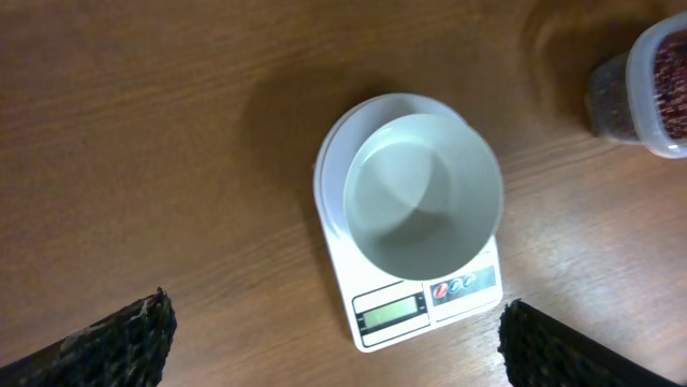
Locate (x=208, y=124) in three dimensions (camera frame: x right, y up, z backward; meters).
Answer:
(-0.117, 0.060, -0.299)

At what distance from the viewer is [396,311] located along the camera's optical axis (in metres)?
0.322

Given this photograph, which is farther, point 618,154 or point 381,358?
point 618,154

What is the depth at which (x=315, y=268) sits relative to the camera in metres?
0.325

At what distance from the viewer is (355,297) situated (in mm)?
310

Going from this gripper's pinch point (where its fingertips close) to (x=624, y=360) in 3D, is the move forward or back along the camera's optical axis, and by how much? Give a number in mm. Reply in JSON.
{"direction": "back", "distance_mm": 32}

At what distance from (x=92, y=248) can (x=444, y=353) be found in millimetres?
343

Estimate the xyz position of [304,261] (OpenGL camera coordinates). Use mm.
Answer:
(-37, -62, -322)

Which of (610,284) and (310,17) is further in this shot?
(610,284)

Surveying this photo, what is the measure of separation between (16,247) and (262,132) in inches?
8.63

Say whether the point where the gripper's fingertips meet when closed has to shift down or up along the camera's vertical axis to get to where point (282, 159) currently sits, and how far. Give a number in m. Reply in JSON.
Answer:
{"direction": "up", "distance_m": 0.065}

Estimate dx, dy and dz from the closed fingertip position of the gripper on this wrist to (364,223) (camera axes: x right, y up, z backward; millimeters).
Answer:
(17, 10, -189)

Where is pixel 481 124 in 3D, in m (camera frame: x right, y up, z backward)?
(0.135, 0.069, -0.342)

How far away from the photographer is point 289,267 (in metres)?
0.320

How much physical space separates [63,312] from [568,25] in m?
0.541

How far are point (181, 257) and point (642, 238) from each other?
0.485 metres

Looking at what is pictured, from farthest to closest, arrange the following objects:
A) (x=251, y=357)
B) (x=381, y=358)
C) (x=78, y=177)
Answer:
(x=381, y=358) > (x=251, y=357) > (x=78, y=177)

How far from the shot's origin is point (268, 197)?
0.312 metres

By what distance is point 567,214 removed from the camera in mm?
368

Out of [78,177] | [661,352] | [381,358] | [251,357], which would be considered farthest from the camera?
[661,352]

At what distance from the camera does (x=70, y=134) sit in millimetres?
281

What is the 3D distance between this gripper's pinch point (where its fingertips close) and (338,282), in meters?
0.216

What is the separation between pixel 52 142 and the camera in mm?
279

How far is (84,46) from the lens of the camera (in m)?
0.278

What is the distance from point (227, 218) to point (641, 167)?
1.445 feet

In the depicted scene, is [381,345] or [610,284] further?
[610,284]

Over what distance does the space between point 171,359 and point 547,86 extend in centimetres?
44.6
